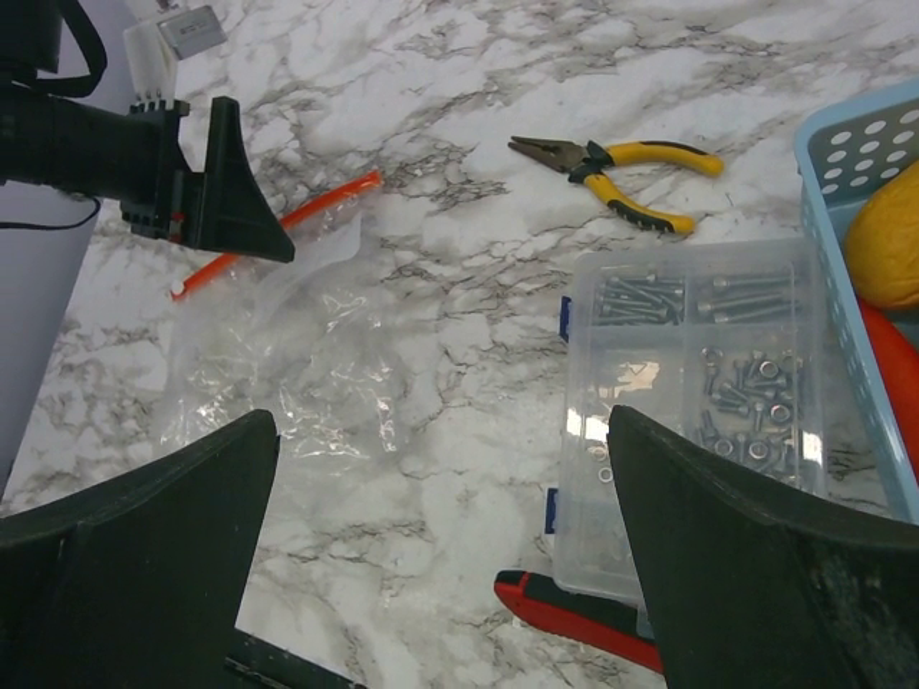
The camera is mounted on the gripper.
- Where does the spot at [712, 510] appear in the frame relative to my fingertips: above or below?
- Below.
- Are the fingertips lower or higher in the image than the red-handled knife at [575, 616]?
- Higher.
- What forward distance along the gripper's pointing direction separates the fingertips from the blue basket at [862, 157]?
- 0.184 m.
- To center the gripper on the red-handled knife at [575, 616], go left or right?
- Right.
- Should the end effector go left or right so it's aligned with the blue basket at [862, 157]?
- Right.
